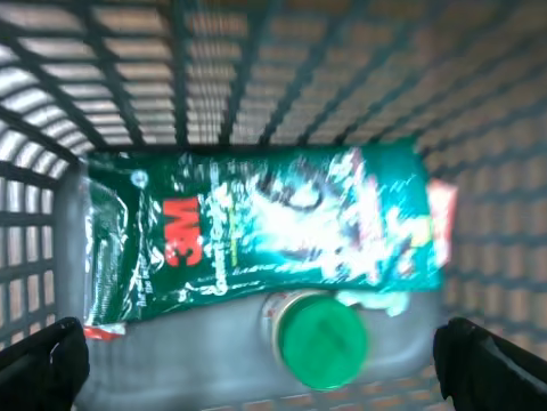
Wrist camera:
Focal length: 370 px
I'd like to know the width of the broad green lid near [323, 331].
My estimate is 66mm.
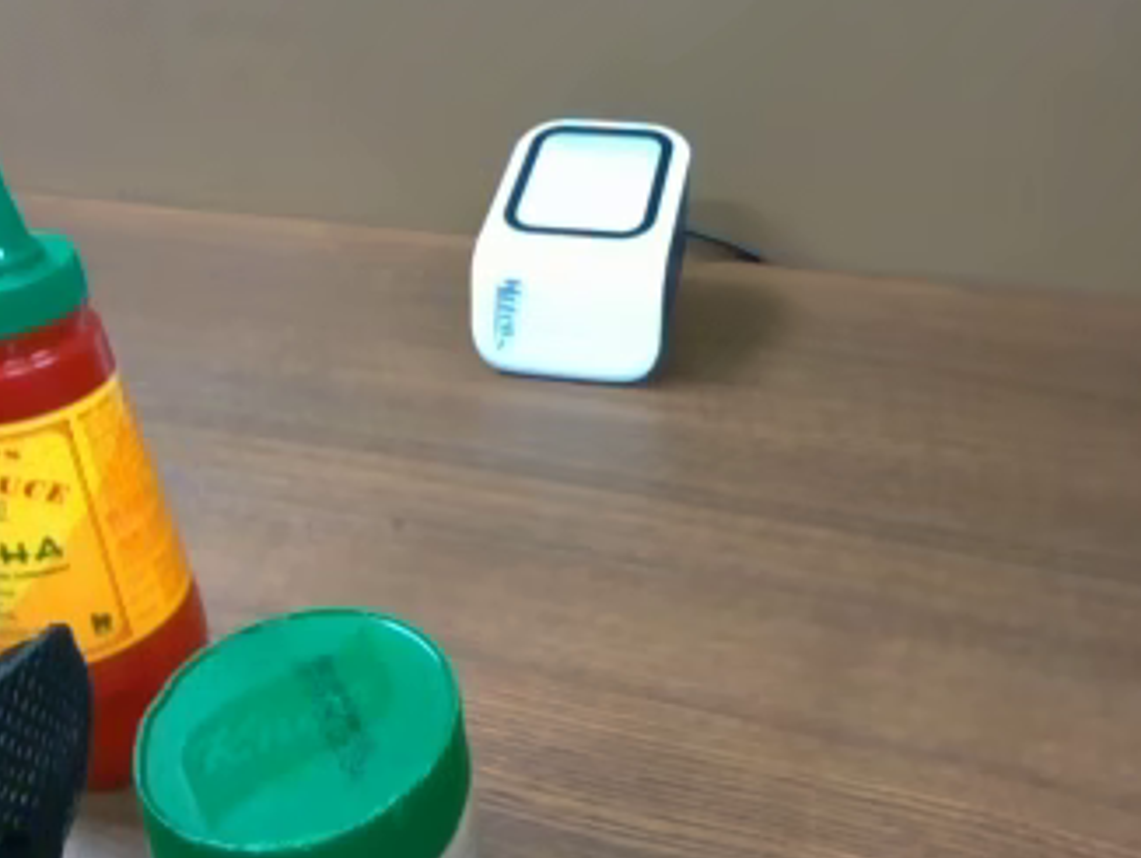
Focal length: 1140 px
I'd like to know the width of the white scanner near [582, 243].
My estimate is 94mm.
